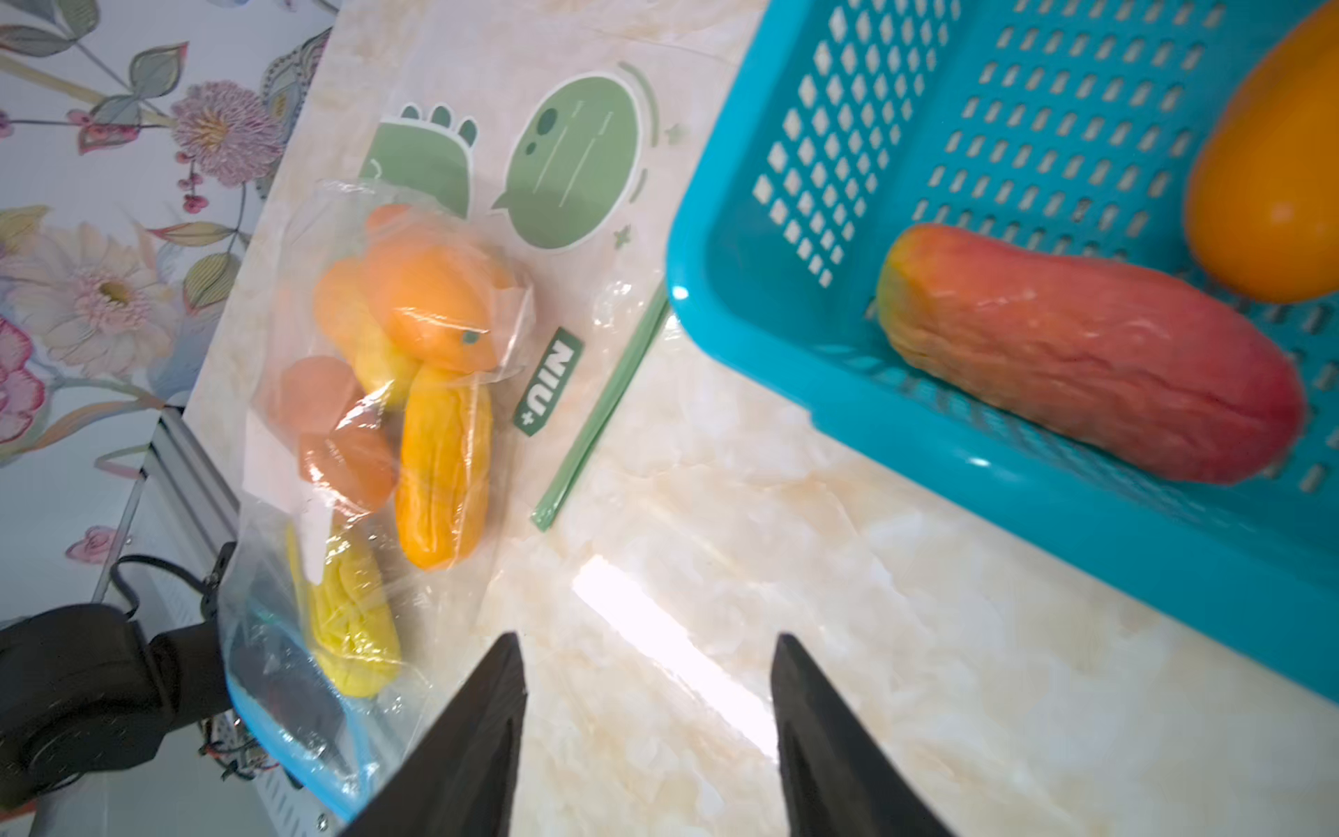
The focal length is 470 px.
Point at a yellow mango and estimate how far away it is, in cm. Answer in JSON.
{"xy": [448, 411], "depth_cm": 26.1}
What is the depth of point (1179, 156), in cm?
17.2
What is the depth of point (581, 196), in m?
0.296
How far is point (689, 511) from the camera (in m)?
0.244
